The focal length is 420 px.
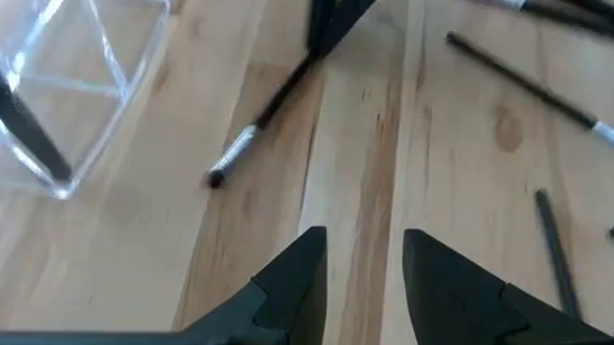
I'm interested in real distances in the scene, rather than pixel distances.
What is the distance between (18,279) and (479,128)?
0.764 ft

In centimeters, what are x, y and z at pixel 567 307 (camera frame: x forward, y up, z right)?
(19.3, -6.5, 12.6)

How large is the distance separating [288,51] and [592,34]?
0.213 m

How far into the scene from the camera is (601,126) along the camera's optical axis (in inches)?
9.47

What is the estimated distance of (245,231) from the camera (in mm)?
195

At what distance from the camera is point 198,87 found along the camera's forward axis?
0.226 metres

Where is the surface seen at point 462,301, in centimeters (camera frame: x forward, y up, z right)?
(6.9, -2.2, 2.6)

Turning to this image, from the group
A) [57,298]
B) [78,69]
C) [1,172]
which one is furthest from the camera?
[78,69]

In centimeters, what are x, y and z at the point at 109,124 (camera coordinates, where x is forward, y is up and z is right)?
(21.1, 2.3, -9.6)

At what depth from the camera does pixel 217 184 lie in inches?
8.02

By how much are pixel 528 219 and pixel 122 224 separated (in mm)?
199

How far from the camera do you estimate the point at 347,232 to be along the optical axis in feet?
0.656

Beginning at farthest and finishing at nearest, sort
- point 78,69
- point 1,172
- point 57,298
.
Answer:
1. point 78,69
2. point 1,172
3. point 57,298

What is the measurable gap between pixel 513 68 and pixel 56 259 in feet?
0.873

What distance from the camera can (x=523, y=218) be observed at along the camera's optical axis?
21.3cm

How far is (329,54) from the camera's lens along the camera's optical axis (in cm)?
24.5

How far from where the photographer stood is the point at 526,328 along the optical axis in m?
0.058

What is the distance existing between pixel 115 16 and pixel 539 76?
0.254 m

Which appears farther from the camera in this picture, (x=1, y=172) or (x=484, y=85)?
(x=484, y=85)

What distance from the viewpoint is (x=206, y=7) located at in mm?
249

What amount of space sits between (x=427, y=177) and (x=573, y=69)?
0.450 feet

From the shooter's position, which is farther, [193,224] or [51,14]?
[51,14]

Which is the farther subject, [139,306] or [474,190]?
[474,190]
